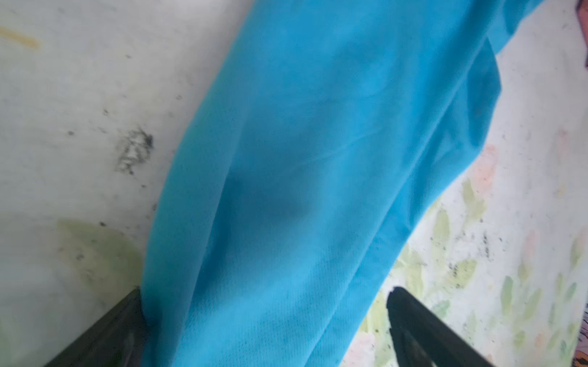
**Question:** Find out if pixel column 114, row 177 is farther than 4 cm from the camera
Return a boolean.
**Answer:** true

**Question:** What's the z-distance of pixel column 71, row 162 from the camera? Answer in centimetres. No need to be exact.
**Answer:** 8 cm

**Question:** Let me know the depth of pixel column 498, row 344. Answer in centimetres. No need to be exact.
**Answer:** 33 cm

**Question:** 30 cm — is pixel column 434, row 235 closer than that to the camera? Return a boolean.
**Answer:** true

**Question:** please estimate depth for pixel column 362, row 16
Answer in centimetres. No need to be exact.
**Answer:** 12 cm

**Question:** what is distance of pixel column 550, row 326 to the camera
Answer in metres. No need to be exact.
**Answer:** 0.42 m

